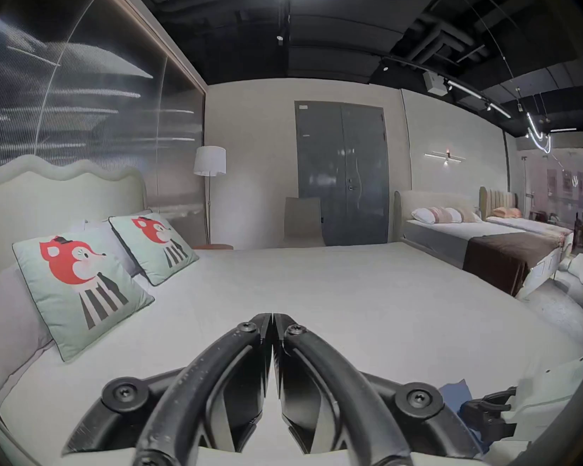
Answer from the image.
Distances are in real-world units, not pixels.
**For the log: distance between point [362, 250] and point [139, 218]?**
About 132 centimeters.

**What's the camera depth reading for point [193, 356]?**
About 37 centimeters from the camera.

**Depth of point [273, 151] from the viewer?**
The camera is 270 centimeters from point [273, 151].

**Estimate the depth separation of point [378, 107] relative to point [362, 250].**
My estimate is 142 centimeters.

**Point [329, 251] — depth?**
I'd say 124 centimeters.

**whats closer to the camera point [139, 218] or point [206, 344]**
That would be point [206, 344].

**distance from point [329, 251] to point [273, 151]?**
About 200 centimeters apart.

